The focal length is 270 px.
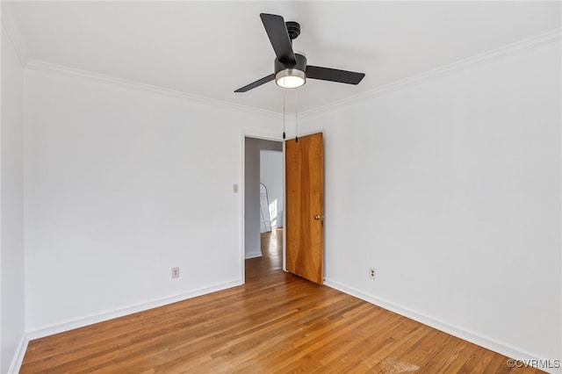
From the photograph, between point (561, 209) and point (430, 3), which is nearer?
point (430, 3)

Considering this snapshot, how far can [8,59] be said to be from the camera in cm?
186

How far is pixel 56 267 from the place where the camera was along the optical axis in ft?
8.06

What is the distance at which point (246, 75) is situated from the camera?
2635 mm

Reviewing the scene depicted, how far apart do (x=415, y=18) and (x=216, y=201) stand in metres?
2.71

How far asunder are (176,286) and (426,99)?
131 inches

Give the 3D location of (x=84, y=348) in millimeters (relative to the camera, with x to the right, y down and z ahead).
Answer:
(-1617, 1327, 2240)

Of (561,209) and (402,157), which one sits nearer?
(561,209)

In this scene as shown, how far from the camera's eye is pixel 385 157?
298 cm

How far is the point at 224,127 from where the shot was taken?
3502mm

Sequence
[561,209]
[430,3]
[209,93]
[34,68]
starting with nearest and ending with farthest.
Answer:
[430,3] → [561,209] → [34,68] → [209,93]

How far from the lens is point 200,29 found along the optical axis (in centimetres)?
187

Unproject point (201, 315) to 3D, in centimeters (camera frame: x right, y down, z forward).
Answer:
(-82, 132, 280)

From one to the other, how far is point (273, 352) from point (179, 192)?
1.94 m

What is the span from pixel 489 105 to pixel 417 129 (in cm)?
60

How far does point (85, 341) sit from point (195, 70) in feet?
8.44

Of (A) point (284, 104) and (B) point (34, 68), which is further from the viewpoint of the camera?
(A) point (284, 104)

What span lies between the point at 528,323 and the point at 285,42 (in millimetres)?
2633

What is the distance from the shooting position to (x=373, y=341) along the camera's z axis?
7.61ft

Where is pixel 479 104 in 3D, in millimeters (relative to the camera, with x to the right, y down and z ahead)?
(1658, -695, 2277)

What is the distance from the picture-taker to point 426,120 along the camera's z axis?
8.63ft

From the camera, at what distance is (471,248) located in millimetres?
2332

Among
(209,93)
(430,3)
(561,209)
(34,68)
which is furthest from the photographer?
(209,93)
